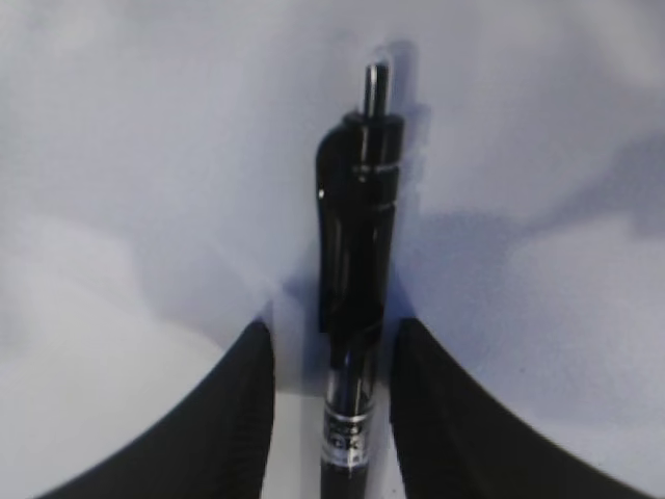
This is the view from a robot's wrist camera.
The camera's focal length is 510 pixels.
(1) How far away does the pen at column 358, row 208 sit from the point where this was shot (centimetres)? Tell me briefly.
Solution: Maybe 9.5 cm.
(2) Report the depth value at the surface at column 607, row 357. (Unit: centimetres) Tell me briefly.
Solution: That's 11.8 cm.
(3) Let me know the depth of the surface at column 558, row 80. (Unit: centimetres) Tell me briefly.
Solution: 9.4 cm or so.
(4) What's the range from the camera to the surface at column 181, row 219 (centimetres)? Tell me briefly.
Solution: It's about 10.8 cm away.
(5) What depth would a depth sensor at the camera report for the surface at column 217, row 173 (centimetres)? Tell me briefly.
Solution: Close to 10.4 cm.
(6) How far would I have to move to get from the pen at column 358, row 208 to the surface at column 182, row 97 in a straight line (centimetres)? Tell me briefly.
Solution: approx 4.0 cm
